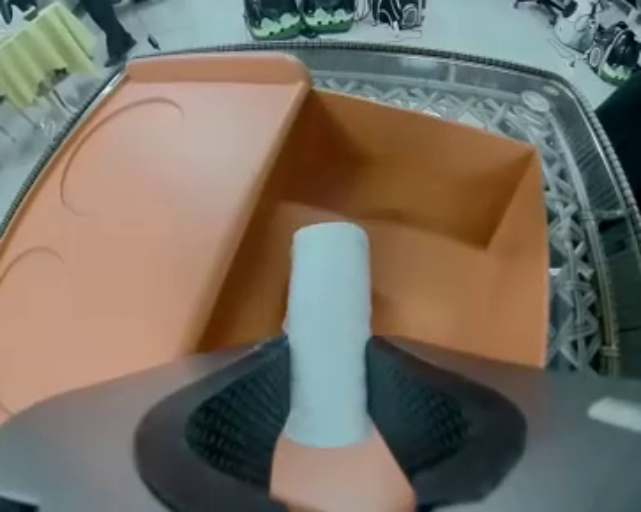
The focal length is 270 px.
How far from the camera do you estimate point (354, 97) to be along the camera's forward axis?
0.123 metres

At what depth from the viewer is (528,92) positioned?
0.678 feet

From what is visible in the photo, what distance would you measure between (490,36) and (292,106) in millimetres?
2193

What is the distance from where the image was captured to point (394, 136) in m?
0.134

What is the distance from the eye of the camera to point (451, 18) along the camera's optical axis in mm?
1360

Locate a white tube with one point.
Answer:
[329,323]

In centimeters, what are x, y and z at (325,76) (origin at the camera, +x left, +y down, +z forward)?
(-0.6, -18.8, 24.2)

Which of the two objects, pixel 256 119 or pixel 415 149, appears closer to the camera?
pixel 256 119

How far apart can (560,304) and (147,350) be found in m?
0.234

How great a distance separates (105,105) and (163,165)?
0.092 m

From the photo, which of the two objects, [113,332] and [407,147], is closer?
[113,332]

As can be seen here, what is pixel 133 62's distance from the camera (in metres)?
0.131

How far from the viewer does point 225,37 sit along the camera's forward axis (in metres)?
1.492

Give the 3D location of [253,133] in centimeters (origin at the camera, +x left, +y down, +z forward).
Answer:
(3.1, -5.6, 11.2)

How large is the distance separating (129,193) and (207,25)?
8.354 feet

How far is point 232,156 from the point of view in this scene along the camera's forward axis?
10.9cm

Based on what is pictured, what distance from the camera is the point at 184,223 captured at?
0.100 m

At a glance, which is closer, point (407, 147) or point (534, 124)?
point (407, 147)
